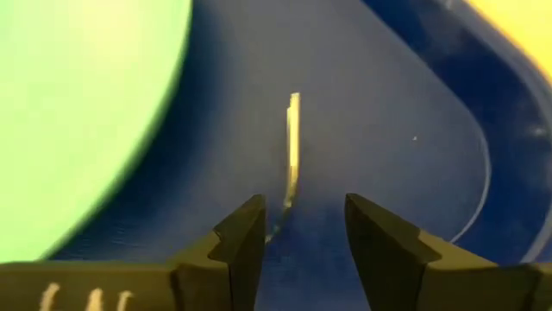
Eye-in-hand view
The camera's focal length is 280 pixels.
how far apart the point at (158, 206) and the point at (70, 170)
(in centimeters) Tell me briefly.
Between the point at (158, 206) and the point at (70, 170), the distance is 4.5 cm.
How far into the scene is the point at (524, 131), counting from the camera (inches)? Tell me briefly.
The camera is separated from the point at (524, 131) by 4.3 in.
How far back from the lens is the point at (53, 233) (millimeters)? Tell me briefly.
The z-distance from the camera to the point at (53, 233) is 126 mm.
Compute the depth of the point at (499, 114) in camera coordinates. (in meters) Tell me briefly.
The distance between the lens and the point at (499, 114) is 0.114 m.
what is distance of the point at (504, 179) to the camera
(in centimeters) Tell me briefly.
The distance between the lens and the point at (504, 179) is 11.1 cm.
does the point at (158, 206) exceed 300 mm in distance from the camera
no
